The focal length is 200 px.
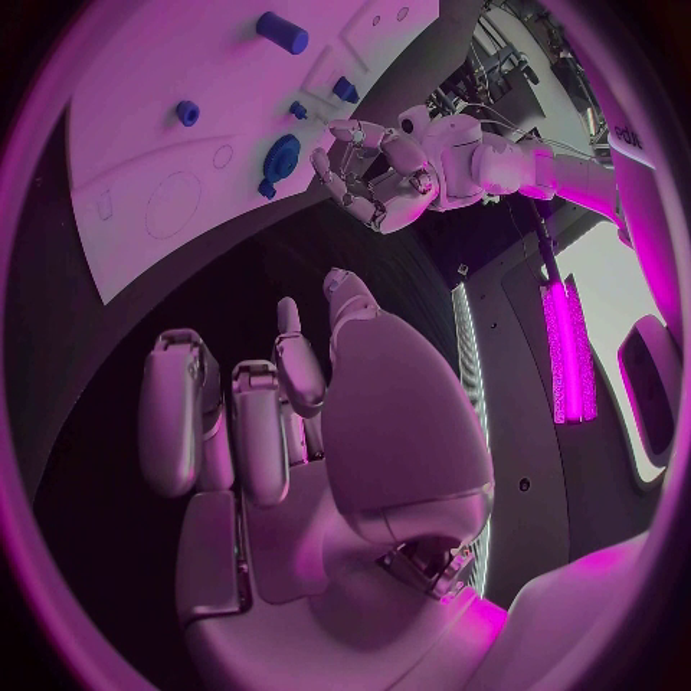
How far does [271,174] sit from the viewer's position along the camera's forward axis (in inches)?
7.85

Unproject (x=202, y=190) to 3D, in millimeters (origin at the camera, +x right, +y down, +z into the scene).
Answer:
(-138, -123, 141)

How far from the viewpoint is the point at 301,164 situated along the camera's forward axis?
0.252m

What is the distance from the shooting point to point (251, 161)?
0.168 meters

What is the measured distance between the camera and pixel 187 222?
15.1cm

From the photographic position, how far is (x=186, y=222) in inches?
5.86

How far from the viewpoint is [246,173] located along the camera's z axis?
17.7cm

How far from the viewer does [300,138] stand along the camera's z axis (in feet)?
0.661

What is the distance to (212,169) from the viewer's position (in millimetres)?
133

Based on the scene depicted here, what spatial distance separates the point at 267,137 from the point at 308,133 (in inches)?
3.03

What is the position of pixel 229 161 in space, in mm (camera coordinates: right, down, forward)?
(-112, -148, 144)

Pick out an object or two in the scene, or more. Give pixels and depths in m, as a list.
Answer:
- gear (281,153): 0.185 m
